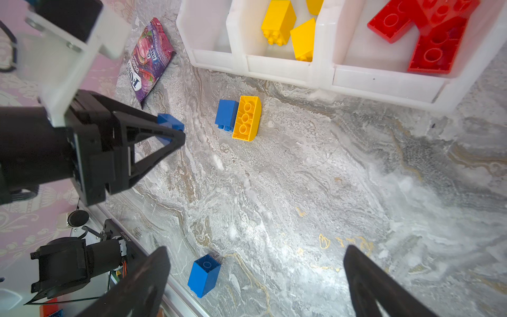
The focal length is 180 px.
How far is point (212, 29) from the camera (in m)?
0.333
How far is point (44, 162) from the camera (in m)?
0.130
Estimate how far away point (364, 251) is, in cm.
20.4
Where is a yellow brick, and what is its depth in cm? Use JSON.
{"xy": [278, 22], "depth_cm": 24.6}
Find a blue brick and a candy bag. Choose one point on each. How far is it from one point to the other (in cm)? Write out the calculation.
Blue brick: pixel (205, 272), depth ≈ 27.2 cm
Candy bag: pixel (152, 54), depth ≈ 40.2 cm
Difference in the image plane ≈ 40.9 cm
Depth difference = 40.2 − 27.2 = 13.0 cm
Distance = √(difference in the image plane² + depth difference²) = √(40.9² + 13.0²) = 42.9 cm
